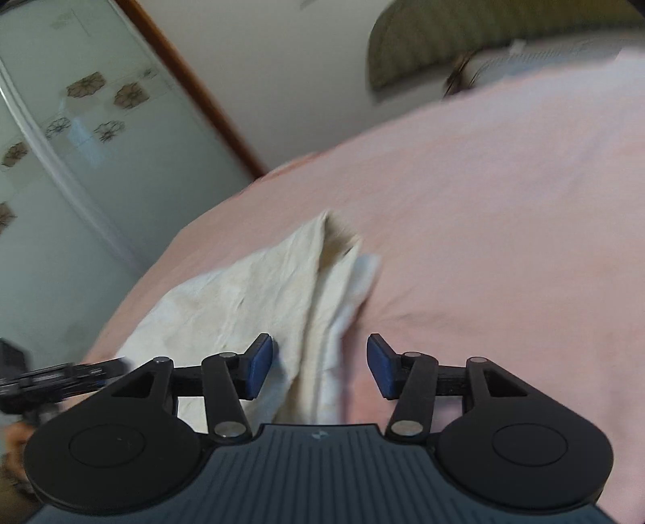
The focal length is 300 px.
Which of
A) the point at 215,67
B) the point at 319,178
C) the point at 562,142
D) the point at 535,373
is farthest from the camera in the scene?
the point at 215,67

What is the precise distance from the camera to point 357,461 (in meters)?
0.049

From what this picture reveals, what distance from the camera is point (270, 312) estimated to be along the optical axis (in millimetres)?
173

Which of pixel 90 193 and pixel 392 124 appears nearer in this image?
pixel 392 124

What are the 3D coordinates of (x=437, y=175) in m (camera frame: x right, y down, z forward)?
(0.110, -0.092, 0.262)

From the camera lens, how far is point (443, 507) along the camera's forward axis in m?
0.035

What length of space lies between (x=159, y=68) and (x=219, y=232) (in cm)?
127.6

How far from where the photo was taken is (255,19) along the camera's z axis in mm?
953

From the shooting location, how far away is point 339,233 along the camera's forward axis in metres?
0.201

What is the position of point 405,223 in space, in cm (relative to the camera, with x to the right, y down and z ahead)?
(6.9, -4.0, 23.9)

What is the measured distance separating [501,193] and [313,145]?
4.259ft

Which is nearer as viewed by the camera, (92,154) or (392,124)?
(392,124)

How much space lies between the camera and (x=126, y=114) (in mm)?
962

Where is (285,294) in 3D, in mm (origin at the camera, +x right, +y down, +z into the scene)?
(-21, 13, 175)

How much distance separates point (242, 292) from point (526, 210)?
0.210 meters

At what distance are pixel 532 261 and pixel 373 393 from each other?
0.374 ft

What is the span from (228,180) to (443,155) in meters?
1.318

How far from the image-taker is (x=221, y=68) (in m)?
1.170

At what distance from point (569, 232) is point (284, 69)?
4.411ft

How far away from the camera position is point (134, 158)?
0.992m

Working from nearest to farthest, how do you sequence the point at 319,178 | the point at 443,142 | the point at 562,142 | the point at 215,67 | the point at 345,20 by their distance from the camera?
the point at 562,142 < the point at 443,142 < the point at 319,178 < the point at 345,20 < the point at 215,67

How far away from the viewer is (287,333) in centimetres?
15.2

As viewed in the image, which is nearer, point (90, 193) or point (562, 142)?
point (562, 142)
